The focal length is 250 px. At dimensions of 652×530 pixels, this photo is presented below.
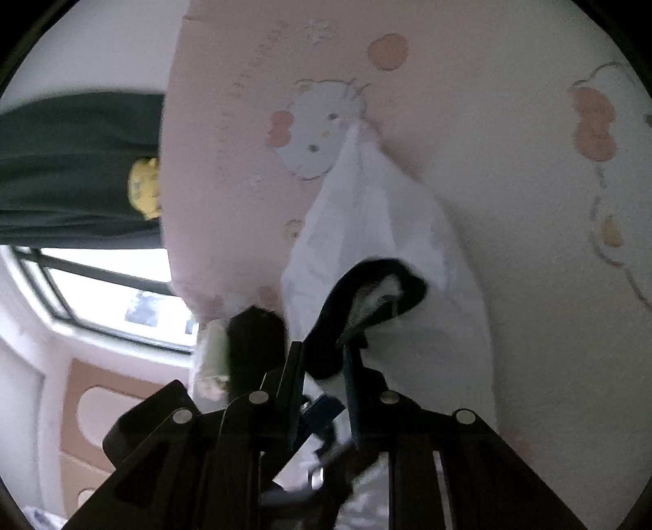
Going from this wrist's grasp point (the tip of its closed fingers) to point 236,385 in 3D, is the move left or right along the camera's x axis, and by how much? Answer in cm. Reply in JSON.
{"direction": "left", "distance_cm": 18.1}

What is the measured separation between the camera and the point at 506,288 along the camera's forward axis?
0.13m

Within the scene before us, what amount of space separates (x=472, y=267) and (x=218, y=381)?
530 millimetres

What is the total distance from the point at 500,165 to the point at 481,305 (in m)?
0.10

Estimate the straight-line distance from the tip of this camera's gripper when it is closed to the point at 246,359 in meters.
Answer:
0.42

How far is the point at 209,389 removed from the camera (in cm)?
49.0

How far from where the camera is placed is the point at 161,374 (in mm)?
1214

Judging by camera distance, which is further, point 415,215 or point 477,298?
point 415,215

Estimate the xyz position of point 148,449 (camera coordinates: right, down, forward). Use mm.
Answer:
(-51, 49, 46)

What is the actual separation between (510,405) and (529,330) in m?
0.05

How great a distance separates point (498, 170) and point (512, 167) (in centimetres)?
1.3

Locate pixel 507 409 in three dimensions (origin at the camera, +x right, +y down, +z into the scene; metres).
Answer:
(0.111, 0.078, 0.105)

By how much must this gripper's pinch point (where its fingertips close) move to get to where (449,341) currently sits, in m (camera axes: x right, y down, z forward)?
(0.082, 0.005, 0.017)

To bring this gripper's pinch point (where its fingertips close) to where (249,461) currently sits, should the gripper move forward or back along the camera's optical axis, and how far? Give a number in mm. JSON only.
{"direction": "back", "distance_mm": 80}

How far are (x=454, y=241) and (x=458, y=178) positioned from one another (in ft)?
0.17

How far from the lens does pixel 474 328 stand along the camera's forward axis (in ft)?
0.46

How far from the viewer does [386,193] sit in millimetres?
227

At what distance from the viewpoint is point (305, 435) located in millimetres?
139

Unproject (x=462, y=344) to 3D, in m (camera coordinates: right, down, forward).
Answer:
(0.090, 0.042, 0.140)

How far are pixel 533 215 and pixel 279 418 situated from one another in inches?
6.60

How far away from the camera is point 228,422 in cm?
6.3

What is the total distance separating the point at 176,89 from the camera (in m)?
0.31

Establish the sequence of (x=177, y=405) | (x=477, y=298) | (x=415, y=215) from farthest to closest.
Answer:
(x=415, y=215) > (x=477, y=298) > (x=177, y=405)

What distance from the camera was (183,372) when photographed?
1264mm

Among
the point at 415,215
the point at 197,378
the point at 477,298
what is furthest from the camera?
the point at 197,378

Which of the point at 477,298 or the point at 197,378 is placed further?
the point at 197,378

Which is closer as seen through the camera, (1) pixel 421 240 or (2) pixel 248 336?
(1) pixel 421 240
